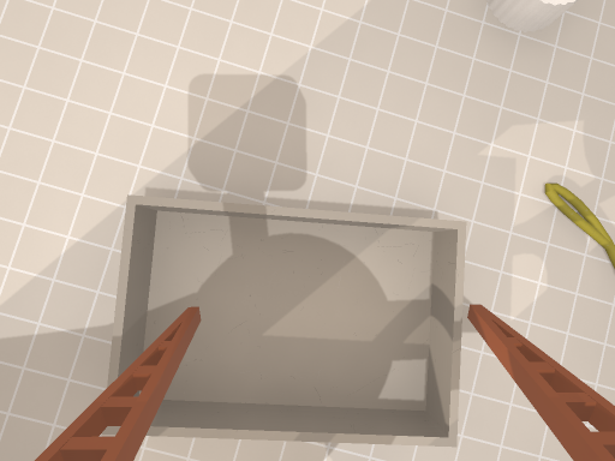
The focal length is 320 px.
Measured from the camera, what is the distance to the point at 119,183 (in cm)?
14.4

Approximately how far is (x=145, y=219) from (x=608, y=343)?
0.218 metres

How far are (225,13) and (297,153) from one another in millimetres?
74

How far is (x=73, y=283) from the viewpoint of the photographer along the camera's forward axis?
0.140m

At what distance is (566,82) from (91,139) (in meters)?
0.227

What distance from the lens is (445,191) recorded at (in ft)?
0.503

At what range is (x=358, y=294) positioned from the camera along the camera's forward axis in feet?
0.476

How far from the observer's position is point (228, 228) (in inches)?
5.63

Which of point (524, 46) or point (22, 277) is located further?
point (524, 46)

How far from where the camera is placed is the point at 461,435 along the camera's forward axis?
5.81 inches

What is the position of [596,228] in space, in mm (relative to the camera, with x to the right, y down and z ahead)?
(137, -1, 154)

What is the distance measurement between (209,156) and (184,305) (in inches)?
2.64

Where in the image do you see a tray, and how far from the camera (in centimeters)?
[296,321], 14.3 centimeters

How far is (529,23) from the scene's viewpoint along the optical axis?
15.5 cm

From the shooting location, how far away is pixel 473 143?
15.6 centimetres

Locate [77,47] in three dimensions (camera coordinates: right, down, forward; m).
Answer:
(-0.104, -0.083, 0.146)
